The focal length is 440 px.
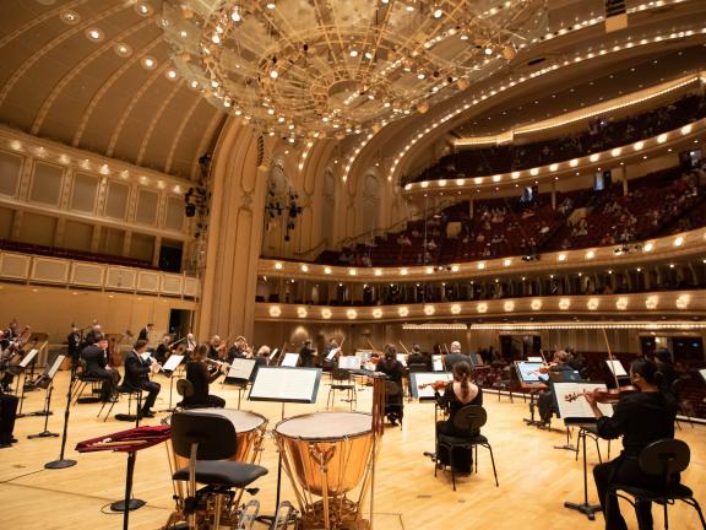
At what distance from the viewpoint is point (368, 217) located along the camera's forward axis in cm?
2802

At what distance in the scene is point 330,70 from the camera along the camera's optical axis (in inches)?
295

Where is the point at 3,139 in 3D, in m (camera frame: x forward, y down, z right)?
(16.63, -4.39, -12.13)

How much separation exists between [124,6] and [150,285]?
976 centimetres

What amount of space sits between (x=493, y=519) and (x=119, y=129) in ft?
65.0

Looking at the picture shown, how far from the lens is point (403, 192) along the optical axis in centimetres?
2887

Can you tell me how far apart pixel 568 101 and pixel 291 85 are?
25559 millimetres

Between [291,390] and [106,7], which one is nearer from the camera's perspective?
[291,390]

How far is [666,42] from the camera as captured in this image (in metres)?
19.9

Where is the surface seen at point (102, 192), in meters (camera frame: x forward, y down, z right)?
(18.97, -2.96, -10.09)

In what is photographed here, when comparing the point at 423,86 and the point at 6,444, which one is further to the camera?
the point at 423,86

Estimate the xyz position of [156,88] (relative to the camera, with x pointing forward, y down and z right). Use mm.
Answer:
(17940, -6829, -7552)

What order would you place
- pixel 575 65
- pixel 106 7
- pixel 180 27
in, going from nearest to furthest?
pixel 180 27
pixel 106 7
pixel 575 65

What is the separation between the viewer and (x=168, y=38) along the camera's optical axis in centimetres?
761

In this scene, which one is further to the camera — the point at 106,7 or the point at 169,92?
the point at 169,92

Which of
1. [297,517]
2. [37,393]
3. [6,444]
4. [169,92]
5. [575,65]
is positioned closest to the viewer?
[297,517]

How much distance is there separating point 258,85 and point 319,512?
699 centimetres

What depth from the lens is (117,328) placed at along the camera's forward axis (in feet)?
58.9

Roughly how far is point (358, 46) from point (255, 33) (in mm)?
1674

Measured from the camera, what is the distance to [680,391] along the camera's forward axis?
1009 centimetres

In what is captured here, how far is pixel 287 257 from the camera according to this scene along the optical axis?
24.0 m

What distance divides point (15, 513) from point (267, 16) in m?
6.58

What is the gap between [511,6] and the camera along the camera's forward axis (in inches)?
266
